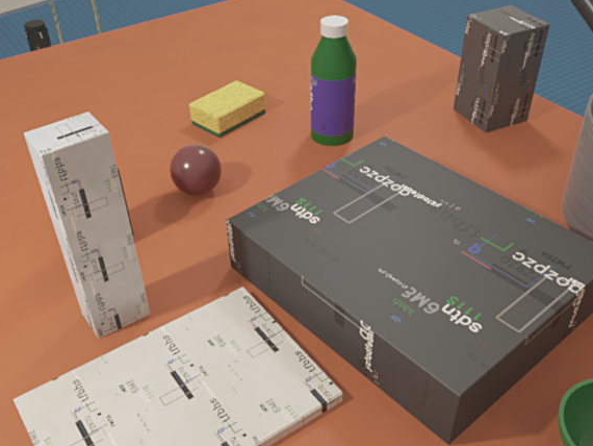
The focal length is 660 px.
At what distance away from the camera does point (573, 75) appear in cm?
256.5

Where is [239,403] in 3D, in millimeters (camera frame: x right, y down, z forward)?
(-44, 140, 509)

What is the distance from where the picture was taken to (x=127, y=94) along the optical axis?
0.93m

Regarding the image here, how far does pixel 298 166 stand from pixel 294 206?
0.17 meters

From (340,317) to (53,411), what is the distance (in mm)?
236

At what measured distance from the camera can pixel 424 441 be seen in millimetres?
493

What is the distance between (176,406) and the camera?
50.7 cm

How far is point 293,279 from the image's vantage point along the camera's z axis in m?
0.56

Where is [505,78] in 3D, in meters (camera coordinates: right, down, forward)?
(0.245, -0.169, 0.792)

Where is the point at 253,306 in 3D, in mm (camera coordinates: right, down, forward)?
(-39, 75, 590)

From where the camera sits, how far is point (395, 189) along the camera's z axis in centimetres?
64.2

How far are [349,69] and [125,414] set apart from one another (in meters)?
0.45

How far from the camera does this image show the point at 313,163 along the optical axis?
78.8cm

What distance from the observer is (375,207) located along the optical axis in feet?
2.03

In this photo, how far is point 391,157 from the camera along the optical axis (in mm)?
685
